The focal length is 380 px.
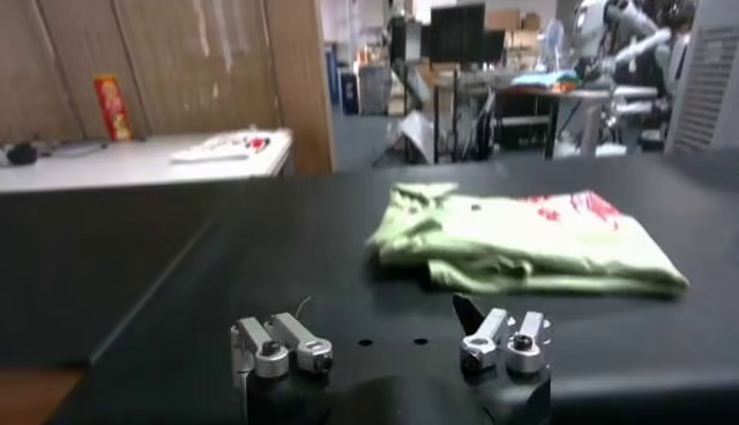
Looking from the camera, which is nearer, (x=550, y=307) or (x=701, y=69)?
(x=550, y=307)

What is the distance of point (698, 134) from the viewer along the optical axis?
1375 millimetres

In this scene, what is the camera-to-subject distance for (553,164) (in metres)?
0.75

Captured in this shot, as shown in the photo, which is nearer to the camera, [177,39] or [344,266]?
[344,266]

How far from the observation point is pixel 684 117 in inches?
57.32

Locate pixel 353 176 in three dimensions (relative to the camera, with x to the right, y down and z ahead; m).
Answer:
(-0.032, -0.074, 0.741)

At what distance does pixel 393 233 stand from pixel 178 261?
26.7 centimetres

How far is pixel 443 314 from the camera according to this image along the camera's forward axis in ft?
1.14

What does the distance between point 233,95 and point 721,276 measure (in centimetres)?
145.8

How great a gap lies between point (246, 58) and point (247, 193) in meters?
0.91

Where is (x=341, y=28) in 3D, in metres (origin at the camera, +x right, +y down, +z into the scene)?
(-0.551, -3.542, 7.215)

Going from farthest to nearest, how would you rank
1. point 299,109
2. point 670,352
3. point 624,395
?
1. point 299,109
2. point 670,352
3. point 624,395

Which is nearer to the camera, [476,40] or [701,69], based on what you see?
[701,69]

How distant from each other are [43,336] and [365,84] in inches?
257.30

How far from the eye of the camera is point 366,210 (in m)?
0.58

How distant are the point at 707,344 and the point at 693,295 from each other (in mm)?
75

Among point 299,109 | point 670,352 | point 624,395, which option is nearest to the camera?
point 624,395

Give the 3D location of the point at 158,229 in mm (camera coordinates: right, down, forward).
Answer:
(-313, 22, 559)

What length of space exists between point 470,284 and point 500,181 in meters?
0.35

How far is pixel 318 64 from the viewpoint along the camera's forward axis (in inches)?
43.61

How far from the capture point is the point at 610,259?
0.36 metres

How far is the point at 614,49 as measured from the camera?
267.4 cm

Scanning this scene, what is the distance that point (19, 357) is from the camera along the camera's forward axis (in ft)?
1.05
